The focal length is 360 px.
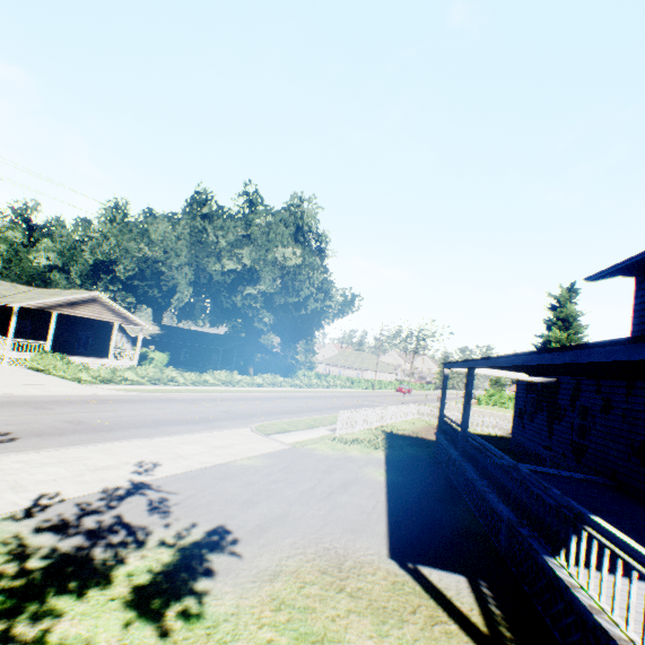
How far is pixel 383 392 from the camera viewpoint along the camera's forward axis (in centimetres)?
6023

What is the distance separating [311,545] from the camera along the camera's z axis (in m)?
6.92

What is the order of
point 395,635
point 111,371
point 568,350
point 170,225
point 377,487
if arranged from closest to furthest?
point 395,635
point 568,350
point 377,487
point 111,371
point 170,225

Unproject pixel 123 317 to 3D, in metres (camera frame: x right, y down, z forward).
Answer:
(-18.22, -0.35, 32.78)

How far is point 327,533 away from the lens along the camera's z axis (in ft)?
24.6

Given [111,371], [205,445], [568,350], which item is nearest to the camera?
[568,350]

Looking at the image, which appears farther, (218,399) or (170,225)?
(170,225)

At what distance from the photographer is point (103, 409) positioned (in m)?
16.3

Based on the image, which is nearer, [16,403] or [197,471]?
[197,471]

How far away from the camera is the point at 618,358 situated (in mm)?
4687

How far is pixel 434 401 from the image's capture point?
57113 millimetres

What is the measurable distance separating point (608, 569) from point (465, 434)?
685 centimetres

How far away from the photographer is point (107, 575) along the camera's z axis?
515 cm

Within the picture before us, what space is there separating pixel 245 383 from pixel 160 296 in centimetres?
3103

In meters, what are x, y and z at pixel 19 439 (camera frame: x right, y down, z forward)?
(-8.99, 3.50, 10.41)

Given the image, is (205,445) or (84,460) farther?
(205,445)

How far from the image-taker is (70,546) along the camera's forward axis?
5.72 m

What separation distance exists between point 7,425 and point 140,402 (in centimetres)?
766

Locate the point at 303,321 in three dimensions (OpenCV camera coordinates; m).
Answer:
(-2.27, -0.05, 41.85)

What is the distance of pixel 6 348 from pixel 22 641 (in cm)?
2948

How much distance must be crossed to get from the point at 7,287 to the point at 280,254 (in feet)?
82.8

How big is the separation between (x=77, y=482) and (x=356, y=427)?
14.2 metres

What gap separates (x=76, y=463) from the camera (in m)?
9.10
